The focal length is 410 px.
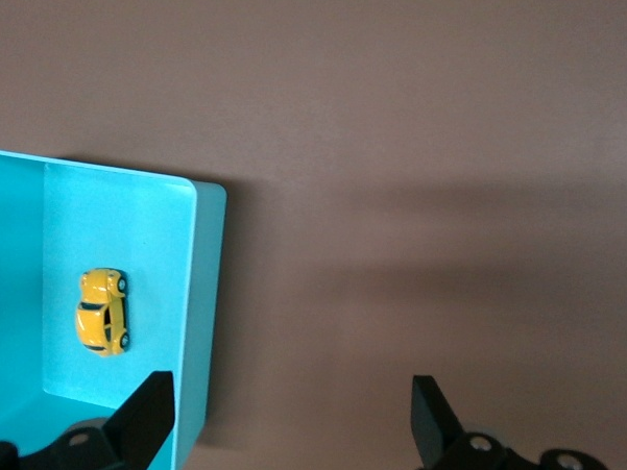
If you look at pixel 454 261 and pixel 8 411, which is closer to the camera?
pixel 454 261

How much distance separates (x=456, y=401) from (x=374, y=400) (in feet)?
0.30

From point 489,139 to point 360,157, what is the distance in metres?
0.13

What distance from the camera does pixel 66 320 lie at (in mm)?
506

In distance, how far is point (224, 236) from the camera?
45.8cm

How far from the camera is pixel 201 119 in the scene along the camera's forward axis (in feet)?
1.46

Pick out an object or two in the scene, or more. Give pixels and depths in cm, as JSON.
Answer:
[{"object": "bin wall", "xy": [203, 304], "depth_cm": 42.0}, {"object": "car", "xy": [104, 311], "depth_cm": 45.5}]

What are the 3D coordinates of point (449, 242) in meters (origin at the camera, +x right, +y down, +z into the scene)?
(0.142, 0.008, 0.422)

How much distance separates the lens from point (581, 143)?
1.280ft

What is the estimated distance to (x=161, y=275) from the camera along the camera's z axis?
47.6cm

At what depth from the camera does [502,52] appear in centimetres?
39.0

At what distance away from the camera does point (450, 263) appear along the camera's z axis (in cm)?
42.5

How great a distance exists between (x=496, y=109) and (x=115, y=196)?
1.389 feet

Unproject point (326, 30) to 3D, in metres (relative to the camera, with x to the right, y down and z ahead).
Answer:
(0.013, -0.207, 0.412)

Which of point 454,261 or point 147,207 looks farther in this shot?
point 147,207

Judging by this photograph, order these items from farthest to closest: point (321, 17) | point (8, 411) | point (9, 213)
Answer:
point (8, 411) → point (9, 213) → point (321, 17)

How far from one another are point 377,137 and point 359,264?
0.14 m

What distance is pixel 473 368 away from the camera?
43.6cm
